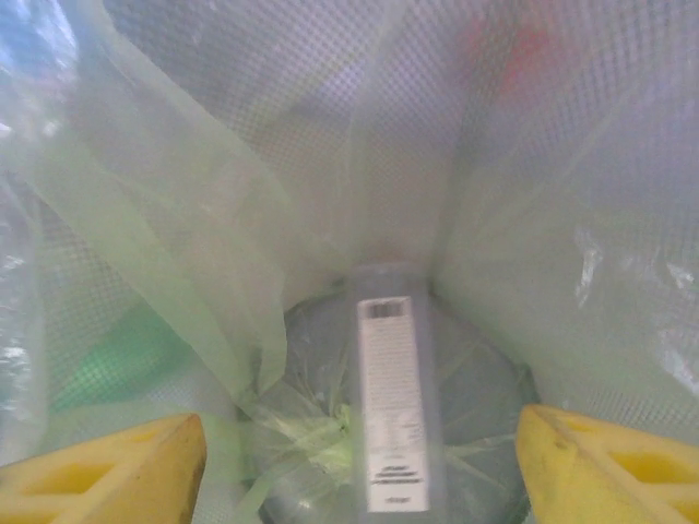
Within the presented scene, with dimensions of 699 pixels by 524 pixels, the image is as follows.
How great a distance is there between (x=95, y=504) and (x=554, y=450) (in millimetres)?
74

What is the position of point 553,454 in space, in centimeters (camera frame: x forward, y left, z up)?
(7.7, -3.7, -3.5)

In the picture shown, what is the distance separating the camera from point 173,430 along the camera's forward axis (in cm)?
8.0

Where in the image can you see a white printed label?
(390,382)

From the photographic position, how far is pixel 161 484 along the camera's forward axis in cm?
7.4

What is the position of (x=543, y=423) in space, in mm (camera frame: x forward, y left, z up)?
(80, -36, -31)

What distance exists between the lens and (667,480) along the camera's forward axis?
69 millimetres

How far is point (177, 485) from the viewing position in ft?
0.265

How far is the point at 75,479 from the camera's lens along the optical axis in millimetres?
71

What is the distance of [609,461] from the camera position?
0.217 feet

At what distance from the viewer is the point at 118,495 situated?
0.203ft

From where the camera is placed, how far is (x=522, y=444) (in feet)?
0.303
